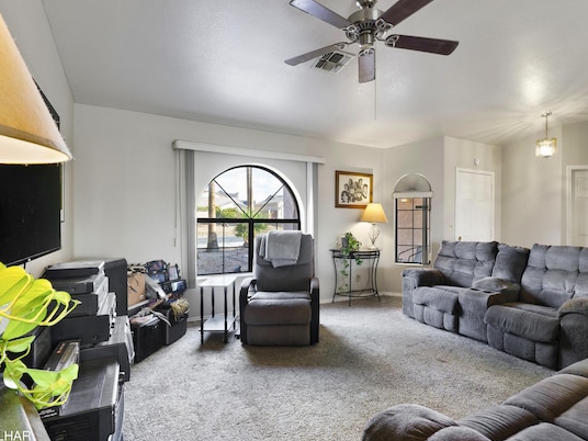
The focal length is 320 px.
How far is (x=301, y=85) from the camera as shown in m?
3.03

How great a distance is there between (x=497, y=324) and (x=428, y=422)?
2.35 m

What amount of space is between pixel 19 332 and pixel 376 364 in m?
2.63

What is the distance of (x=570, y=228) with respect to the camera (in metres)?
4.33

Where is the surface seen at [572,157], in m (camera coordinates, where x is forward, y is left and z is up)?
(4.30, -3.85, 0.87)

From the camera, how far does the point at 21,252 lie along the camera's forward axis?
1207 mm

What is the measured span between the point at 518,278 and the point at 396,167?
253cm

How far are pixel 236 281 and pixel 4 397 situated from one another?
361 cm

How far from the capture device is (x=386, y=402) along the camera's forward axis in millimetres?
2111

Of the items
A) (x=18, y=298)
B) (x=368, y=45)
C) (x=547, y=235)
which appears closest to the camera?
(x=18, y=298)

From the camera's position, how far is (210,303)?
13.2 ft

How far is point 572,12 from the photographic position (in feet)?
6.59

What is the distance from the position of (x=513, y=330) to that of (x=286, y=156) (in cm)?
326

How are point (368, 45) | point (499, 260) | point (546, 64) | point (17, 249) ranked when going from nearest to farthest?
1. point (17, 249)
2. point (368, 45)
3. point (546, 64)
4. point (499, 260)

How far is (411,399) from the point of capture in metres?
2.13

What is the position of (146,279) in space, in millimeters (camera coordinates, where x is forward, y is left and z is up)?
(3336, 1517, -607)

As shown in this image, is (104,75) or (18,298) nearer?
(18,298)

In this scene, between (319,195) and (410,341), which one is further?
(319,195)

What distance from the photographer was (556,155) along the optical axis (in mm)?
4391

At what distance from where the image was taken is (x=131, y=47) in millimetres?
2409

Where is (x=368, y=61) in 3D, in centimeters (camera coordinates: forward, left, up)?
(208, -49, 104)

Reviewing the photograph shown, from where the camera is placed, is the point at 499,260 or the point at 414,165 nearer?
the point at 499,260

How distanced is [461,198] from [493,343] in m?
2.45
